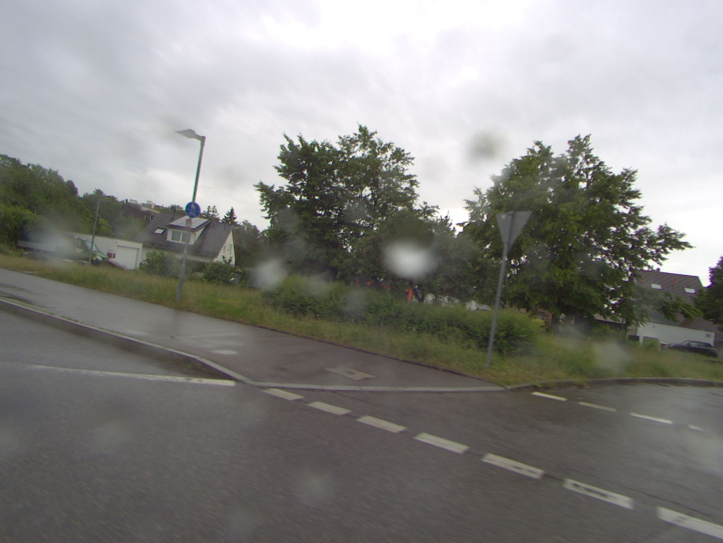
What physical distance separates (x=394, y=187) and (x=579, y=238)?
26.7 feet

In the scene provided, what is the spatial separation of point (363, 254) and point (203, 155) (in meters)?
5.08

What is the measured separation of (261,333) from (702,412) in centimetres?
781

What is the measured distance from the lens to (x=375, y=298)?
10.9 m

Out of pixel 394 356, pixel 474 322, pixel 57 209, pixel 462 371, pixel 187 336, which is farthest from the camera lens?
pixel 57 209

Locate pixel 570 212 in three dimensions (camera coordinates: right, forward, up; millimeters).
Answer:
(8316, 17661, 2254)

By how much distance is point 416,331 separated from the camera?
971 cm

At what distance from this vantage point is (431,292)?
1228cm

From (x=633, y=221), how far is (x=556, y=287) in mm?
4164

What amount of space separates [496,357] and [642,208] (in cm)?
1425

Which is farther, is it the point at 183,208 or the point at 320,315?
the point at 183,208

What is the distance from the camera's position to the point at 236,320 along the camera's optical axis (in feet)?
33.3

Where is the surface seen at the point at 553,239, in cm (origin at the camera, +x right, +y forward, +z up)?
(812, 1872, 130)

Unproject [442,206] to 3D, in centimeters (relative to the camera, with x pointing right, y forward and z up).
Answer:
(392, 2167, 302)

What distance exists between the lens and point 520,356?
894 cm

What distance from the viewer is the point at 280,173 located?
21.2 meters

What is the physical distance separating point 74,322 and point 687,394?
11.4 metres

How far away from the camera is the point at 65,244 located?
3541cm

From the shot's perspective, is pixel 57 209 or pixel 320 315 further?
pixel 57 209

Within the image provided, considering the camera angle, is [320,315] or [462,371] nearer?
[462,371]

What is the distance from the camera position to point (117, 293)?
490 inches

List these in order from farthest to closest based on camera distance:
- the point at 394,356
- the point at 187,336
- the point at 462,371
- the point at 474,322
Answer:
the point at 474,322, the point at 394,356, the point at 462,371, the point at 187,336

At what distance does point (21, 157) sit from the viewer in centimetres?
5903
